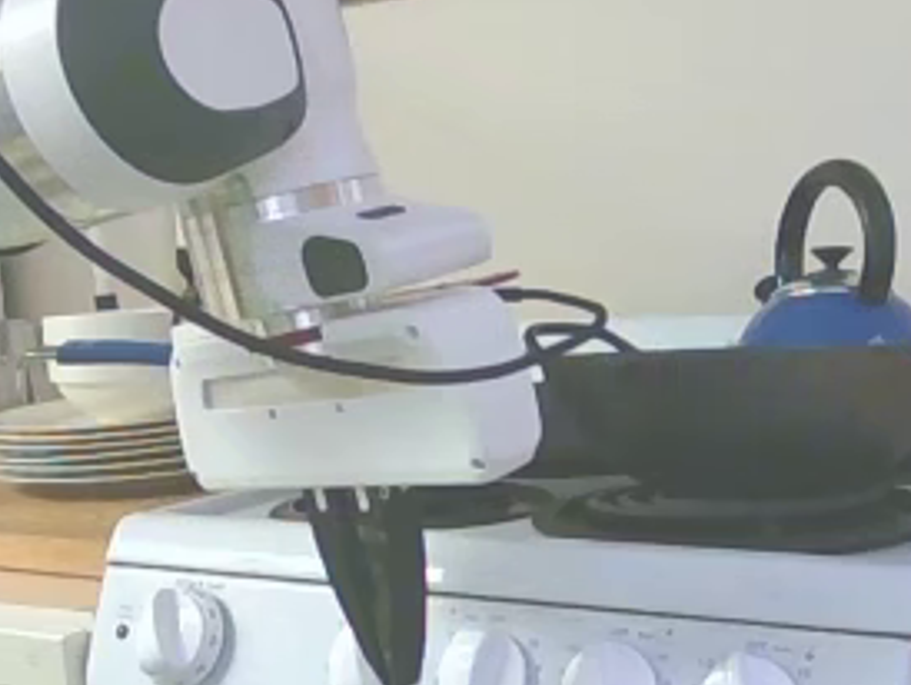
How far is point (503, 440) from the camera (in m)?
0.51
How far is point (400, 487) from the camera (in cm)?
56.6
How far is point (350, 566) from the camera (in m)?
0.58
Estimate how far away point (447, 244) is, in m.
0.51
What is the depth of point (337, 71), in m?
0.53
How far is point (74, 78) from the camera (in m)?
0.42
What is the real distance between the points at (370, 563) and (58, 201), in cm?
20.5
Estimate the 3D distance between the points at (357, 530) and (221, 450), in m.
0.08
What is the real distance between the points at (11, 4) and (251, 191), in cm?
11.3
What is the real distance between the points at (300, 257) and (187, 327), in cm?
13.5
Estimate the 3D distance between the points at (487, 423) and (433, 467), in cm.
3.3
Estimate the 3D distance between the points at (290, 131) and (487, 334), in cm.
10.6
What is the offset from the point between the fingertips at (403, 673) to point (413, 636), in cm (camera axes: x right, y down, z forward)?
0.5, -1.8, -1.1
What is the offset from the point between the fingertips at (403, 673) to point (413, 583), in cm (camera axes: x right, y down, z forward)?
0.6, -4.3, -1.6
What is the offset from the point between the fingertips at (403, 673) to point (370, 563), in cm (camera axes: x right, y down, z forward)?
-1.2, -5.3, -2.4
